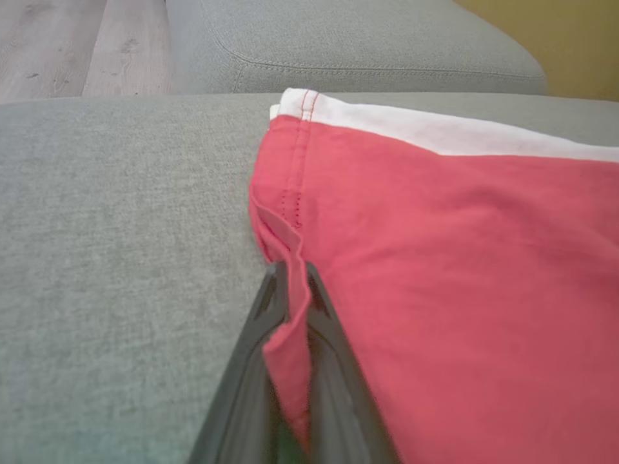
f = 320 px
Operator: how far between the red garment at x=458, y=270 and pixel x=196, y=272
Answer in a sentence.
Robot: The 3D distance between the red garment at x=458, y=270 and pixel x=196, y=272 comes to 9.0 centimeters.
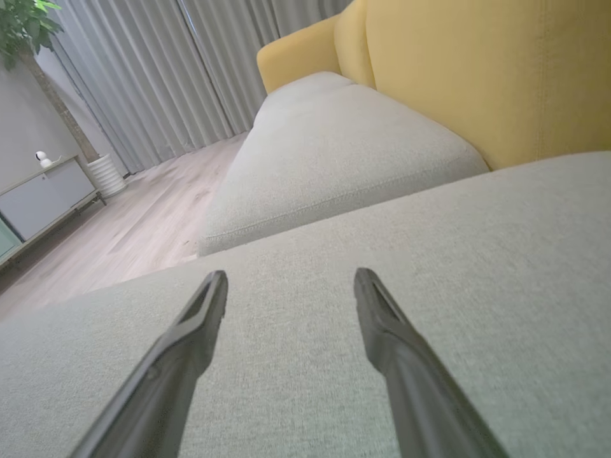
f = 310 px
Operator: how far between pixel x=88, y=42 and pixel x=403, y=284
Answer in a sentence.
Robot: The 3D distance between pixel x=88, y=42 and pixel x=403, y=284 comes to 425.1 centimeters.
